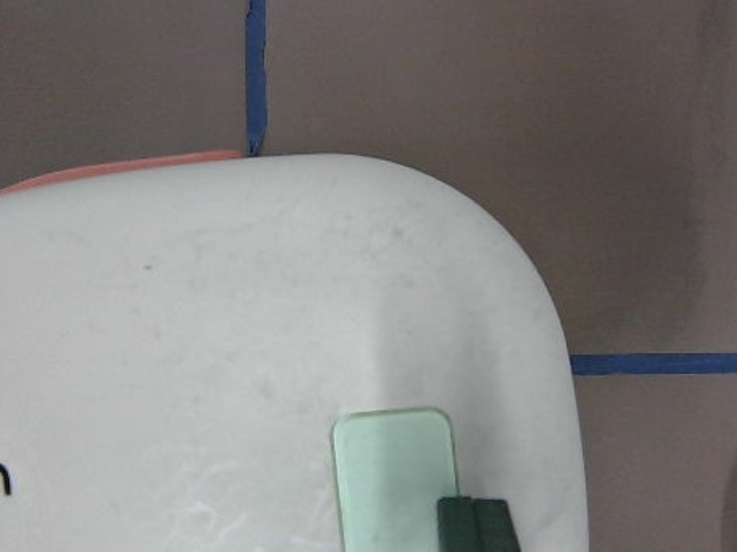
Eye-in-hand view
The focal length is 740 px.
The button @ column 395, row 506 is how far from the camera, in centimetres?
Approximately 18.7 cm.

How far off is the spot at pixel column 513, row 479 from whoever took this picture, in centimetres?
18.5 cm.

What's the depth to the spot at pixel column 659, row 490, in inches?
About 14.0 in from the camera.

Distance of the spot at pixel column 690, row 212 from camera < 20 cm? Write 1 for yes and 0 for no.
0

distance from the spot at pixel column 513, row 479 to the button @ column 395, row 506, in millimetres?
That's roughly 31 mm.

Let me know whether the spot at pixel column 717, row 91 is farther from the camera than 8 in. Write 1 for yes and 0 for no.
1

